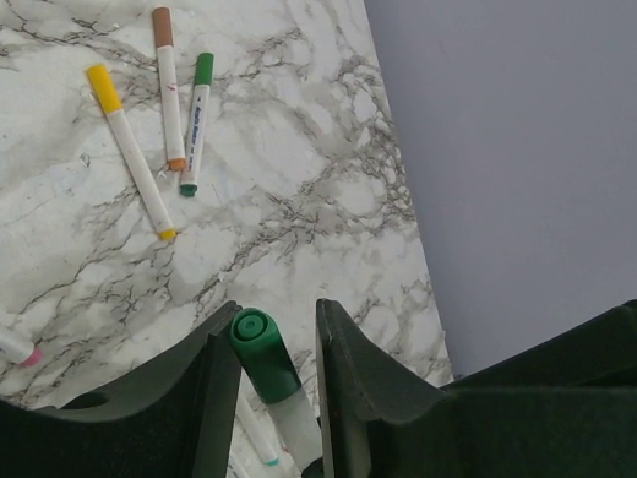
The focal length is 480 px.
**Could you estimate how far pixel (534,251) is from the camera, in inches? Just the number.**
25.5

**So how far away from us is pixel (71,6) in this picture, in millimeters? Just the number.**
308

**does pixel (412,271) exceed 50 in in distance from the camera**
no

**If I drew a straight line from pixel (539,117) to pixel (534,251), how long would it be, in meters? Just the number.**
0.174

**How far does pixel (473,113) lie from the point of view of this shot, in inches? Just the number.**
25.4

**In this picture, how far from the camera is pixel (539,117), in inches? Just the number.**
23.8

